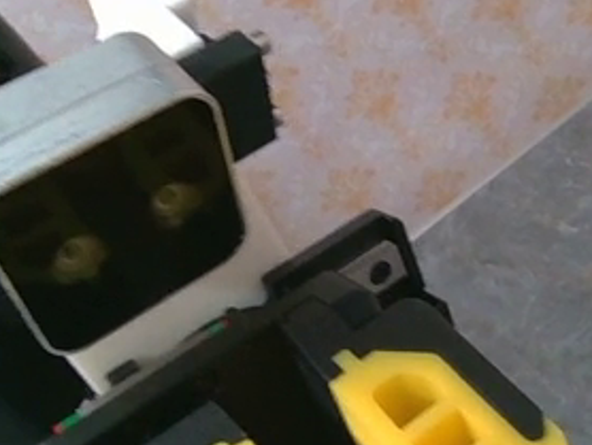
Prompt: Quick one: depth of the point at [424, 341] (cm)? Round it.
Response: 16 cm.

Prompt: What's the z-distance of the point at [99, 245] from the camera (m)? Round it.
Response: 0.14 m.

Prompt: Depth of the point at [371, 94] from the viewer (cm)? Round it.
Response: 75 cm.

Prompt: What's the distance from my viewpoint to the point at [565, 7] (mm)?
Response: 753 mm.

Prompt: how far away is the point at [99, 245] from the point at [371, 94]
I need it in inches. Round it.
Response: 25 in.

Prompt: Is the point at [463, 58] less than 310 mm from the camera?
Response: No.

